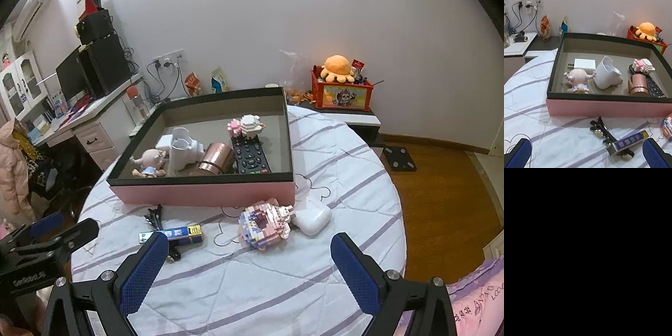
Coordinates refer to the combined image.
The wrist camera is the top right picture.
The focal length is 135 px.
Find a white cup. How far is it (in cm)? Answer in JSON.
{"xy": [606, 76], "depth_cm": 25.4}
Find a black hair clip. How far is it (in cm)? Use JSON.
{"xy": [600, 131], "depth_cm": 21.6}
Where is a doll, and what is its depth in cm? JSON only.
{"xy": [577, 79], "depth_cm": 25.3}
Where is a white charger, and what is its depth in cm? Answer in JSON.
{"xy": [585, 64], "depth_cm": 30.0}
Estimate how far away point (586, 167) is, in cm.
18.3
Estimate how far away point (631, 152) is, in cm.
19.9
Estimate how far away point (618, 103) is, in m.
0.215
